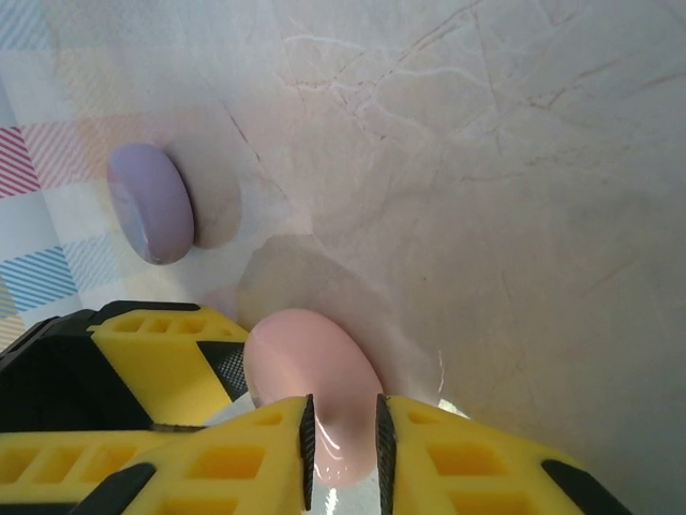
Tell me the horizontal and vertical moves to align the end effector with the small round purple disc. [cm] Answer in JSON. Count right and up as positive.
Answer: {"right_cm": -7.0, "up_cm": 2.7}
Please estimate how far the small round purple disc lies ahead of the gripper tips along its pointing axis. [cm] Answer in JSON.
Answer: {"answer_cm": 7.7}
